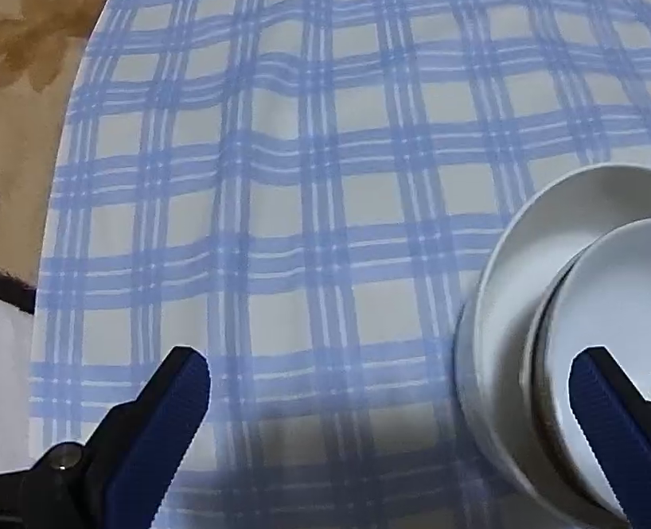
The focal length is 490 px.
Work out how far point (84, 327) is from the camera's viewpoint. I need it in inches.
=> 9.1
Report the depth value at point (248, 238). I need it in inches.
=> 9.3
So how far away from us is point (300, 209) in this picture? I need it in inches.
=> 9.6
